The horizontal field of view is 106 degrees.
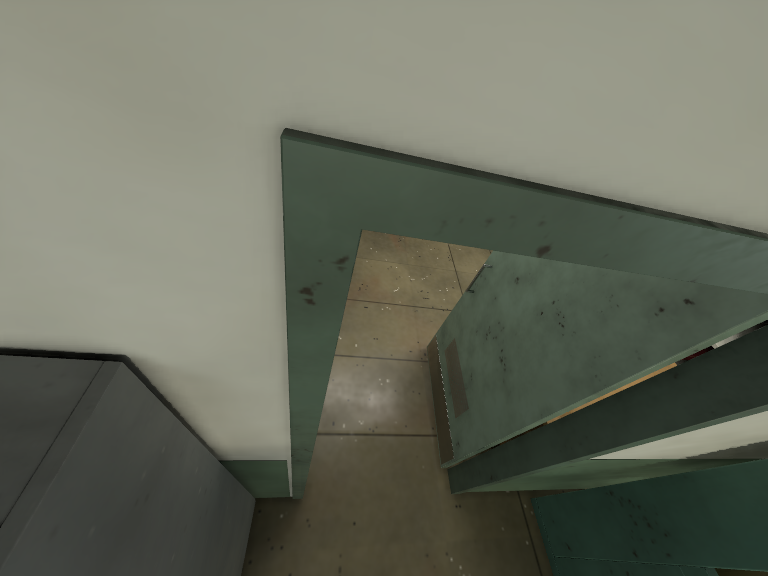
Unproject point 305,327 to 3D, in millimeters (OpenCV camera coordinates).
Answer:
(-89, 45, 327)

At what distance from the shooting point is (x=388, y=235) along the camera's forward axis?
3.59 m

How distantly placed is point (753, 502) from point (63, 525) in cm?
189.3

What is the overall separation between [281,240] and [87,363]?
0.34m

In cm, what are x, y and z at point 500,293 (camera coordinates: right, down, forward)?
(65.3, 3.1, 161.9)

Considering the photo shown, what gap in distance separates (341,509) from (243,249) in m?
2.05

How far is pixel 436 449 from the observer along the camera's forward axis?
2.11m

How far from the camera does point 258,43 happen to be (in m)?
0.15

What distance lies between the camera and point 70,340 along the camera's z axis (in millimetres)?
349

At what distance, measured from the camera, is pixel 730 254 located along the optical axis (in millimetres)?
266

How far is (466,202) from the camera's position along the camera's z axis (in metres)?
0.21

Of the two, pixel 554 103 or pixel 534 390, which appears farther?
pixel 534 390

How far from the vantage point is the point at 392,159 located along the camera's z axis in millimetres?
185

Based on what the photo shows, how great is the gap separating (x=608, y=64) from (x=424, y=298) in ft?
9.54

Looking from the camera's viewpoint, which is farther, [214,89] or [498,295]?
[498,295]

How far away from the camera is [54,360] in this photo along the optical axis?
1.168ft

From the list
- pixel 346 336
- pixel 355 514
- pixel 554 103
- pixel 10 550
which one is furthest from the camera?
pixel 346 336

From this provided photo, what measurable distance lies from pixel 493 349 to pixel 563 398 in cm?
51.1

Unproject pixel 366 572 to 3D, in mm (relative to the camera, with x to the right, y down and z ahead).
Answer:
(-97, 1582, 1606)

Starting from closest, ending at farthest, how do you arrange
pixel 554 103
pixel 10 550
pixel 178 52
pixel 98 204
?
pixel 178 52 → pixel 554 103 → pixel 98 204 → pixel 10 550

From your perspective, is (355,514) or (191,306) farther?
(355,514)

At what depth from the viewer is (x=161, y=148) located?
7.27 inches

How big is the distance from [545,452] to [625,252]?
1.30 meters
